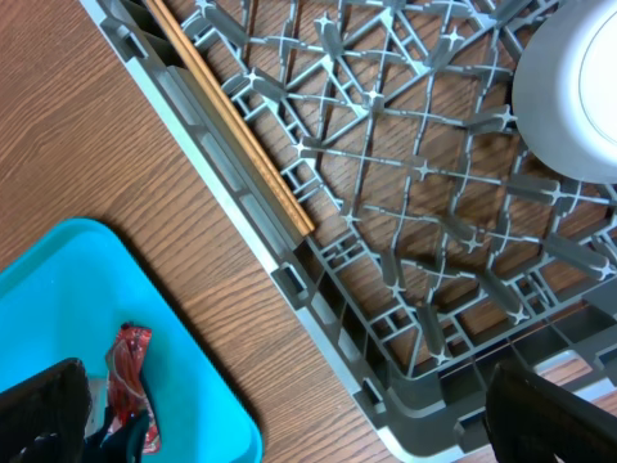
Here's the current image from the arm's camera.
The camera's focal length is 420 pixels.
my fingertips and the grey dish rack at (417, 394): how far apart? No need to be exact. Answer: 27 cm
